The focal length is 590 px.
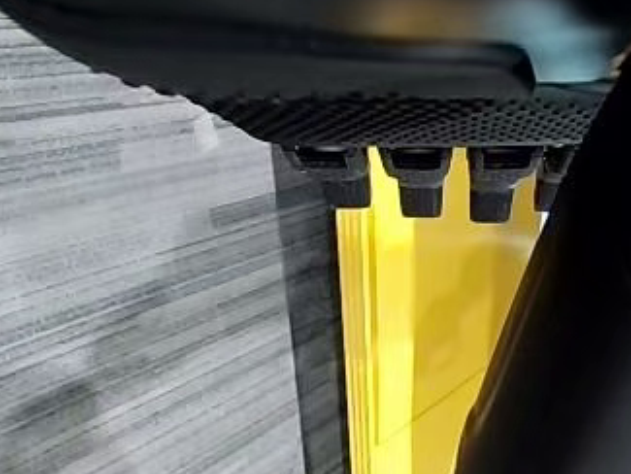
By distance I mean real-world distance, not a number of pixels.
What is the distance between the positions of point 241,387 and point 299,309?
142 mm

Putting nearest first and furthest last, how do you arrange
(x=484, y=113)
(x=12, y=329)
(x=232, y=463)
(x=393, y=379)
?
(x=484, y=113), (x=12, y=329), (x=393, y=379), (x=232, y=463)

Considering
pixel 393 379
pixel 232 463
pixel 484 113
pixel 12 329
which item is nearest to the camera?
pixel 484 113

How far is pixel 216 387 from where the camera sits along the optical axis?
2.957 feet

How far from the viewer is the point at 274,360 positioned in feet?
3.128

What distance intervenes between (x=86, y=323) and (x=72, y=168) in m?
0.181

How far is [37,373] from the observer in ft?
2.466

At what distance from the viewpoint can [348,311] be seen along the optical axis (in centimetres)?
79.6

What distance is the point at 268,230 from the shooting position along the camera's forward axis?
2.946 feet

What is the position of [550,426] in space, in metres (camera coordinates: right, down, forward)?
(0.022, 0.019, 0.054)

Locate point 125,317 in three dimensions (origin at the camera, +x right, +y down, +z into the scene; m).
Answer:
(-0.222, 0.100, 0.799)

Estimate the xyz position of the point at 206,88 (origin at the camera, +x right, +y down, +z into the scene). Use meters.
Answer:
(-0.011, -0.016, 0.070)

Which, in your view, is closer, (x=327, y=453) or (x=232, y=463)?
(x=232, y=463)

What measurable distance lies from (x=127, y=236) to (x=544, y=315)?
761mm

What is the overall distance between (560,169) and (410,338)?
0.704 m

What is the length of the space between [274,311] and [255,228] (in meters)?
0.137

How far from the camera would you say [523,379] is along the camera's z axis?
5.7cm

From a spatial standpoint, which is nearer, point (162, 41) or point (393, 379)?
point (162, 41)

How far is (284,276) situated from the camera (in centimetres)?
93.1

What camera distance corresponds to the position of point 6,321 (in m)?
0.722

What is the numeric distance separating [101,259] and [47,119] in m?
0.163

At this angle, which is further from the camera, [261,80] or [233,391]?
[233,391]

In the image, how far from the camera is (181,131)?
788 mm
